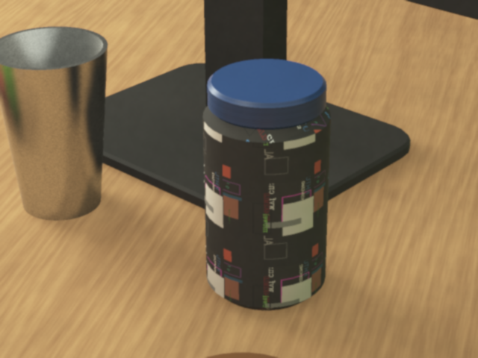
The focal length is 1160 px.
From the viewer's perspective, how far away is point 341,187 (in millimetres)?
761

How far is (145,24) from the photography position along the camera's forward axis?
1049 millimetres

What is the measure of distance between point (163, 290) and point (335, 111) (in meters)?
0.250

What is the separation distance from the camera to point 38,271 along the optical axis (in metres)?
0.685

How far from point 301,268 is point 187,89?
11.59 inches

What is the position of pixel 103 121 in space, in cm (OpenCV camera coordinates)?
(-8.5, -3.6, 72.9)

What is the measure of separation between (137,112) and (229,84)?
0.260 metres

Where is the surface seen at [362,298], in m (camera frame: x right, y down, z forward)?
(0.070, 0.068, 0.657)

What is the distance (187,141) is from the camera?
2.671 feet

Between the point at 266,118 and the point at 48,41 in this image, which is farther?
the point at 48,41

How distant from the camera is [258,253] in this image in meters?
0.623

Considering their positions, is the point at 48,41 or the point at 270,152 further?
the point at 48,41

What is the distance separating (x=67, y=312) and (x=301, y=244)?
0.446ft

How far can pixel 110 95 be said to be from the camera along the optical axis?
88.6 centimetres

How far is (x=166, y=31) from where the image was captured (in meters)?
1.032

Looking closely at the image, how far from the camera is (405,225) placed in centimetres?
72.9

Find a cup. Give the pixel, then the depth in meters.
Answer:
(55, 117), 0.696 meters

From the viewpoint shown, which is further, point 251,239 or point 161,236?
point 161,236
